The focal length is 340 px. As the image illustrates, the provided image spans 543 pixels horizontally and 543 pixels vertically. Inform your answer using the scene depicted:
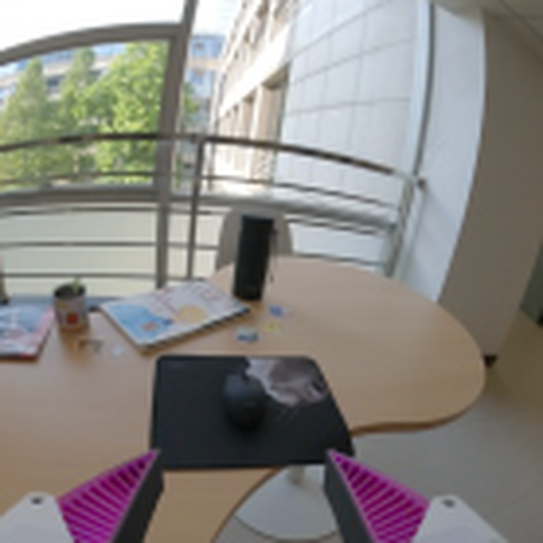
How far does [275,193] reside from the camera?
6.661ft

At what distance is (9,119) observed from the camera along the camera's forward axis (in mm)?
1413

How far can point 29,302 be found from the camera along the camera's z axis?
181.4cm

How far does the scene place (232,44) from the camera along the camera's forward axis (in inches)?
71.75

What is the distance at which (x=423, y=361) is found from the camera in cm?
71.0

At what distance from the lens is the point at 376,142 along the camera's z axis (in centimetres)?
223.3

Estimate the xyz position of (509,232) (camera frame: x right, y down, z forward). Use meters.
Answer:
(1.507, -0.322, 1.756)

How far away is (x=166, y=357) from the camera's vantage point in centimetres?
57.4

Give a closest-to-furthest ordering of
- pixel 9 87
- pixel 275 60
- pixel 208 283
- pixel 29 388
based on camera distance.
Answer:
pixel 29 388 < pixel 208 283 < pixel 9 87 < pixel 275 60

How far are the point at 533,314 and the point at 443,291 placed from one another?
10.199ft

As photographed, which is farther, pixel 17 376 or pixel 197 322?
pixel 197 322

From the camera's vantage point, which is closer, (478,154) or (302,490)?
(302,490)

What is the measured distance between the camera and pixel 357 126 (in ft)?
7.16

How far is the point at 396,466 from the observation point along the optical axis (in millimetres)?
1249

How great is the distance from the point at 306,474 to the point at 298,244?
1403 millimetres

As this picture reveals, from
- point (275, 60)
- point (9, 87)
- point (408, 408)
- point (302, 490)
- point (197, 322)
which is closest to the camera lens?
point (408, 408)

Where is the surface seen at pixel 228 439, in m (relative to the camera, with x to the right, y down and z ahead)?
(-0.057, 0.229, 0.427)

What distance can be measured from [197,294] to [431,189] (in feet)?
5.68

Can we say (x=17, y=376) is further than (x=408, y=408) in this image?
No

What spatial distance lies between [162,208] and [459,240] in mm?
1674

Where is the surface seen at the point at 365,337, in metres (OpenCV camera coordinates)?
(0.221, 0.148, 0.768)

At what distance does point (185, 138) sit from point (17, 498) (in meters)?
1.76

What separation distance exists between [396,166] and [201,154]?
1372mm
